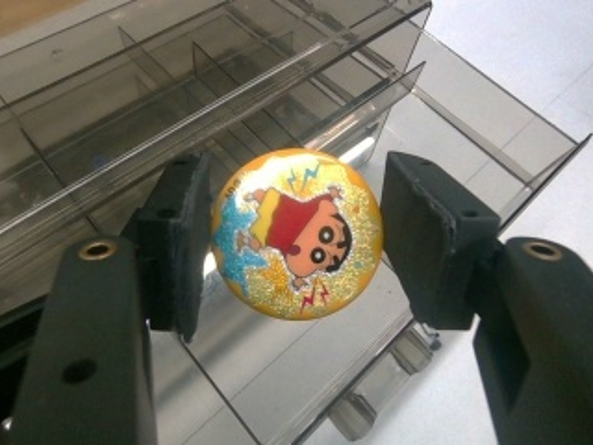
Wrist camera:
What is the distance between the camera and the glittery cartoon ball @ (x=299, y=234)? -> The depth is 9.6 cm.
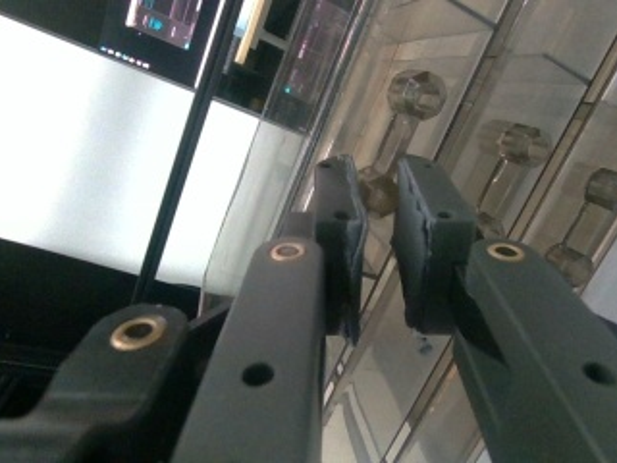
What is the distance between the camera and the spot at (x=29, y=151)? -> The depth is 99.9 cm.
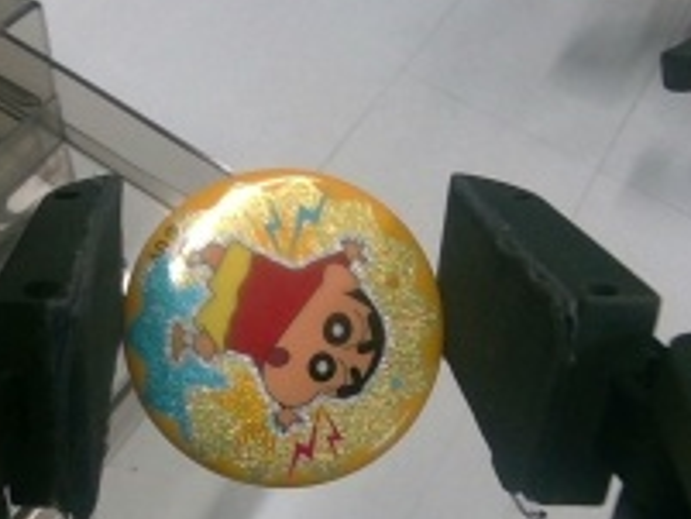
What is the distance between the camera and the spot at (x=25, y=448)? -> The depth is 7.9 cm.
